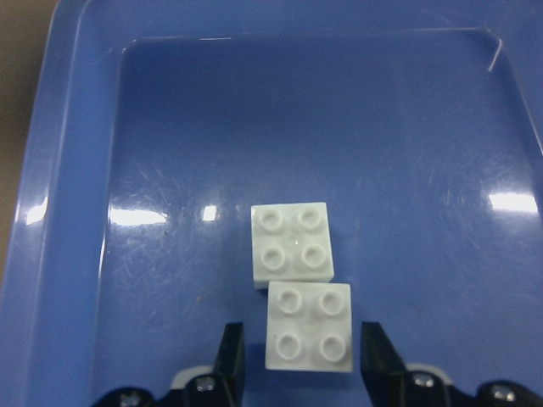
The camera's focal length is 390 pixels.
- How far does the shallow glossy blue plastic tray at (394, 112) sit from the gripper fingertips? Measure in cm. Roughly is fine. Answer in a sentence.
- The shallow glossy blue plastic tray at (394, 112) sits 13 cm from the gripper's fingertips.
